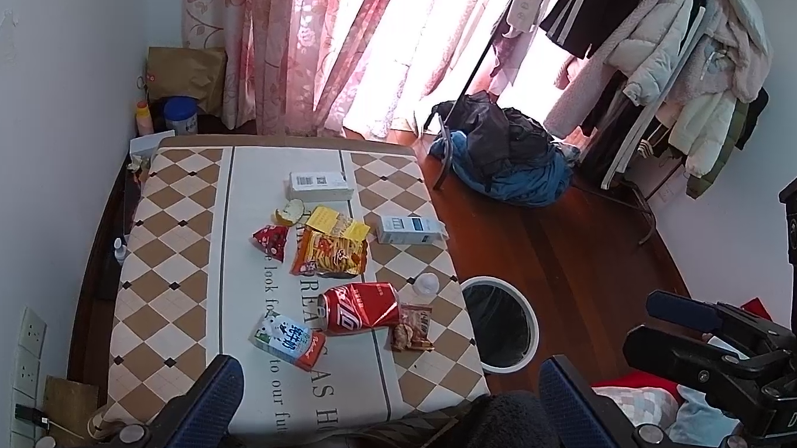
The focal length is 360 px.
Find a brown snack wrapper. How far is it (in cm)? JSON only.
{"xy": [413, 327], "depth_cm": 53.8}
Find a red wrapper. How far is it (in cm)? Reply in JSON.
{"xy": [271, 243], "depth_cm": 54.0}
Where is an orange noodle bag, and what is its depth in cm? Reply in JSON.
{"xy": [331, 254], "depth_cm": 57.1}
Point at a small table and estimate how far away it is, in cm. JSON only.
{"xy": [170, 301], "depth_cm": 46.0}
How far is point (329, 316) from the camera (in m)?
0.47
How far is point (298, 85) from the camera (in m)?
1.14
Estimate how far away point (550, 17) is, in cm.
97.5
